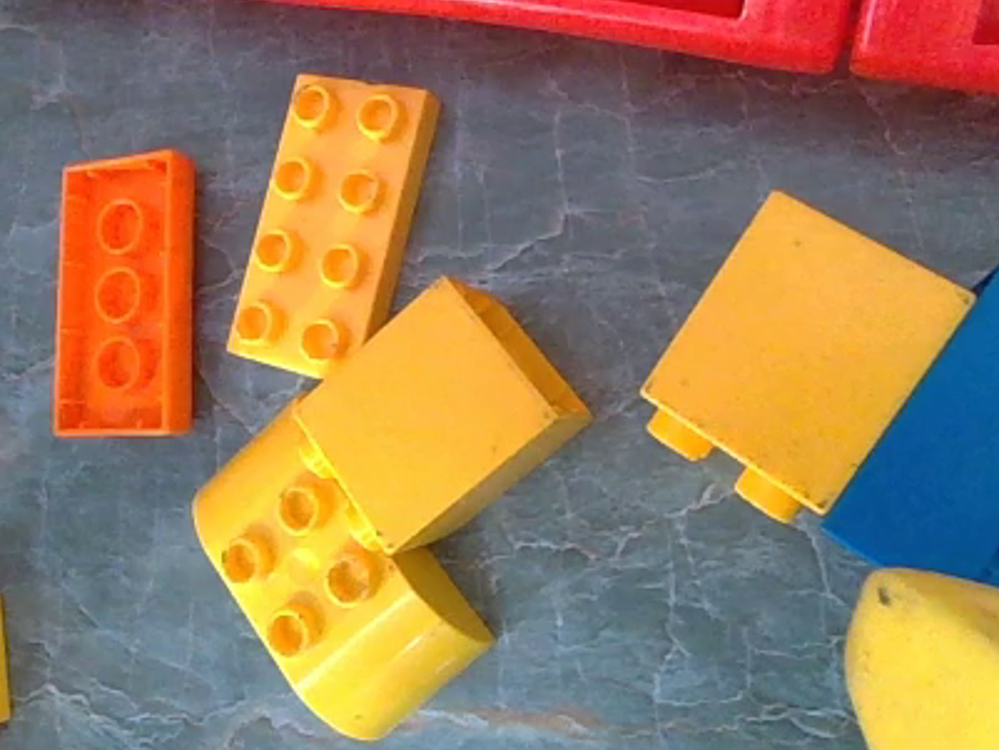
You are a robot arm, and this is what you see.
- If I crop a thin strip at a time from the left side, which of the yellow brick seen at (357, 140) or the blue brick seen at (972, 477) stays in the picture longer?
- the blue brick
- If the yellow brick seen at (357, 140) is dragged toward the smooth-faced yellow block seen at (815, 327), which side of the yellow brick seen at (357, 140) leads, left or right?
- right
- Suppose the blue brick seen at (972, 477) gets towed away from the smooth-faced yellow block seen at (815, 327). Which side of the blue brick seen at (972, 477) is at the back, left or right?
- left
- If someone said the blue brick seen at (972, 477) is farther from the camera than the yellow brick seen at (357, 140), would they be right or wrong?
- wrong
